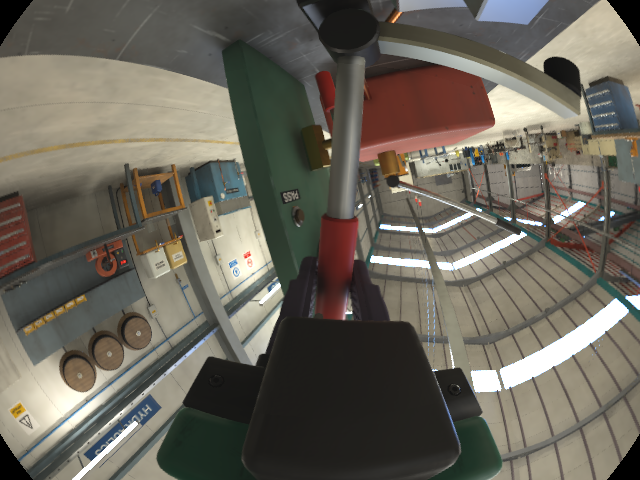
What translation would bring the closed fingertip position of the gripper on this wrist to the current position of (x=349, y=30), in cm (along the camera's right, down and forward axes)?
(0.6, -13.4, -8.3)

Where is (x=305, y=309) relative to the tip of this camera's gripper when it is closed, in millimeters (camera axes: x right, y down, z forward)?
(-17, 12, -64)

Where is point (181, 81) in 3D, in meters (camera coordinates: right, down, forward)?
(-0.928, -1.061, 1.044)

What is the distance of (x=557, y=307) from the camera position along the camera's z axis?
6.179m

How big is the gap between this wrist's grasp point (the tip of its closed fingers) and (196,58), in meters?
0.291

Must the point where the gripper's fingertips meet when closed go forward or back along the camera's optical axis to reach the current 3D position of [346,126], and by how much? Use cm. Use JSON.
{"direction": "back", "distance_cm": 6.0}

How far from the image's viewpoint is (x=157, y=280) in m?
2.951

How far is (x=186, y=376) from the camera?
2953 millimetres

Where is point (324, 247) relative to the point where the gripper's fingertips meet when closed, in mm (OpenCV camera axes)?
(-7, -17, -37)

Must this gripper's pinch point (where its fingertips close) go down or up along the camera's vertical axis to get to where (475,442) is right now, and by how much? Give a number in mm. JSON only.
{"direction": "down", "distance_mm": 28}

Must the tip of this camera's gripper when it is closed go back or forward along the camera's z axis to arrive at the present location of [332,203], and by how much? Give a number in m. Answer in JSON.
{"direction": "back", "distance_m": 0.044}

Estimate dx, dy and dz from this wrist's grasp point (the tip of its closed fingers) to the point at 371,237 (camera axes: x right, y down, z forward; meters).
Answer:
(4.809, -0.255, 20.566)

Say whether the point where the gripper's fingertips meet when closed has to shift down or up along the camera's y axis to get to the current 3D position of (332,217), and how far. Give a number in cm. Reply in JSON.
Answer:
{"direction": "up", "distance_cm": 3.3}

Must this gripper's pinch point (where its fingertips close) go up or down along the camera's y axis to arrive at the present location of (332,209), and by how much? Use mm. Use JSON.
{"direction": "up", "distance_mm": 38}

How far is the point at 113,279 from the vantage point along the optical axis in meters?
2.112

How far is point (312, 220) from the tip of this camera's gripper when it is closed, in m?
0.135

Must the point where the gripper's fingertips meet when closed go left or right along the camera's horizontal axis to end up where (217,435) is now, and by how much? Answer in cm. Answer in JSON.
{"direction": "left", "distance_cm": 3.3}

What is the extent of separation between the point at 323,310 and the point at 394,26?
0.177 m

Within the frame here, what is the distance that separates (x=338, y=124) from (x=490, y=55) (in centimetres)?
9.8
